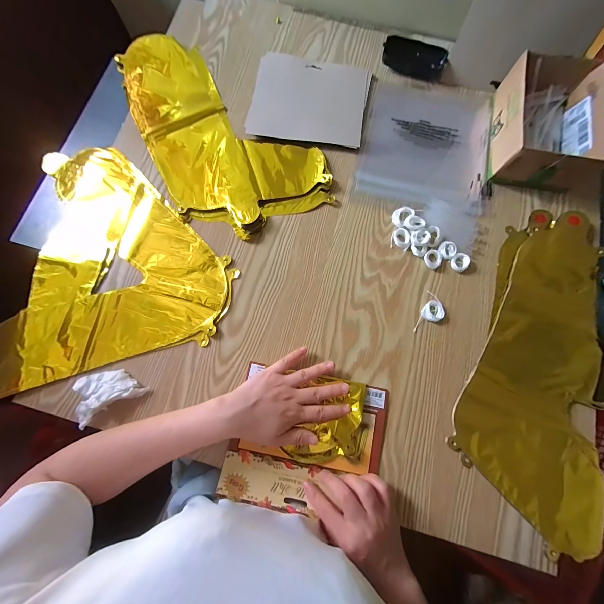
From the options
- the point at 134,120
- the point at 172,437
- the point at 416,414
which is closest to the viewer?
the point at 172,437

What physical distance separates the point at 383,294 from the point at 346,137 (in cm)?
28.0

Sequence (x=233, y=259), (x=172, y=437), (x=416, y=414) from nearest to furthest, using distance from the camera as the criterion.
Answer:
(x=172, y=437), (x=416, y=414), (x=233, y=259)

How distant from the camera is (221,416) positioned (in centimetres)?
31.1

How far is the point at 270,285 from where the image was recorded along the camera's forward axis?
0.403m

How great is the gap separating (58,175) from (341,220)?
1.628 ft

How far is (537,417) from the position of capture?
0.361 m

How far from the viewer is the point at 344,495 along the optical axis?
303 mm

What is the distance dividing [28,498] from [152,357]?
0.175 m

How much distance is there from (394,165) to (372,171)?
39 millimetres

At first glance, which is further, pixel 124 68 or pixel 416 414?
pixel 124 68

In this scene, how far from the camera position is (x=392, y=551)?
0.302 metres

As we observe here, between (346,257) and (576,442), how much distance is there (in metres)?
0.387

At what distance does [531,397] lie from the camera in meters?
0.369

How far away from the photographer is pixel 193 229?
425 mm

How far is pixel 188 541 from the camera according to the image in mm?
194

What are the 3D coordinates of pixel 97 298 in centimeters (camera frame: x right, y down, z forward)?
(-30.5, -0.6, 40.0)

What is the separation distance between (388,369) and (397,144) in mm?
379

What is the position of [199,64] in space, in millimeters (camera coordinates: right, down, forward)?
(-192, -444, 501)

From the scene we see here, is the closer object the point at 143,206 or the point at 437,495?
the point at 437,495

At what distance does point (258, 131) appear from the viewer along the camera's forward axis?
46.2 cm

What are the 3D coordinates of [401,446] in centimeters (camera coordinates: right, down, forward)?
(13.0, 18.9, 35.1)
